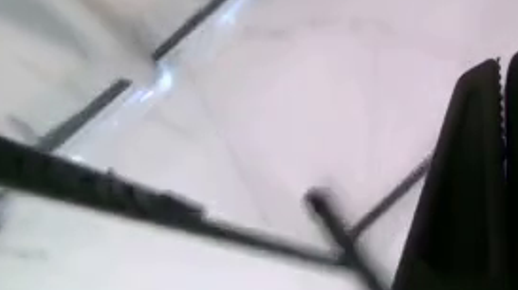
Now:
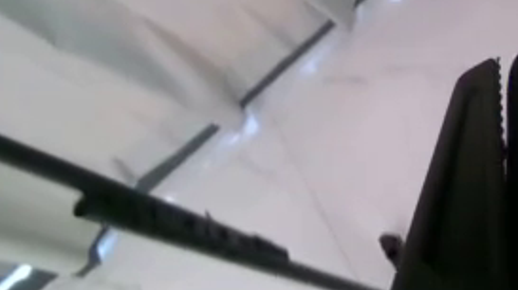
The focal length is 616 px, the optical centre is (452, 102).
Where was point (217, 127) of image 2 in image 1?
[127, 83]
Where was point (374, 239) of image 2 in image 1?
[299, 195]
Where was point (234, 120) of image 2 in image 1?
[146, 75]
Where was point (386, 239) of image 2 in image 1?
[312, 196]
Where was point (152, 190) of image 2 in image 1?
[56, 149]
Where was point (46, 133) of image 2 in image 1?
out of view
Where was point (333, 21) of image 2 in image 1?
out of view
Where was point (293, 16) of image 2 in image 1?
out of view
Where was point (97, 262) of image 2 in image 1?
out of view
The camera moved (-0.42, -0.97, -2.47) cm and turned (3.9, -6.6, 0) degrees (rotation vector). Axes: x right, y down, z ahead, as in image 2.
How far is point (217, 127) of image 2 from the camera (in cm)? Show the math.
In image 1: (127, 83)
Lens distortion: small
Without the rotation = (127, 83) rotated by (-3.9, 6.6, 0) degrees = (213, 125)
Shift in x = 213 - 217 = -4 px, too small to triangulate
Depth ≈ 160.3 cm
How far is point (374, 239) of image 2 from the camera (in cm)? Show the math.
In image 1: (299, 195)
Lens distortion: small
Without the rotation = (299, 195) rotated by (-3.9, 6.6, 0) degrees = (371, 236)
Shift in x = 371 - 374 = -3 px, too small to triangulate
Depth ≈ 128.3 cm
